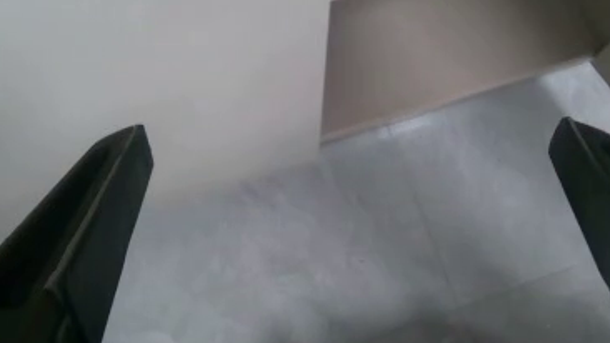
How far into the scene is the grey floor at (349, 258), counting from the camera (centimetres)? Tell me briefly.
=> The camera is 68.8 cm from the grey floor at (349, 258).
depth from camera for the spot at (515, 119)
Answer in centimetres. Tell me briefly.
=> Maybe 72.7 cm.
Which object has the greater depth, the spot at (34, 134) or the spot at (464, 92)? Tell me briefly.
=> The spot at (464, 92) is the farther one.
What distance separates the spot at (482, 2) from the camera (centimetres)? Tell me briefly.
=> Roughly 62.9 cm from the viewpoint.
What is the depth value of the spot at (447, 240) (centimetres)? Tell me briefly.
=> It's about 69.1 cm away.
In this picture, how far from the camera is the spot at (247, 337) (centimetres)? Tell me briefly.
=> The depth is 66.9 cm.
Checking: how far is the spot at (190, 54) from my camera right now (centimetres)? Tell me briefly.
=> Approximately 30.4 cm.
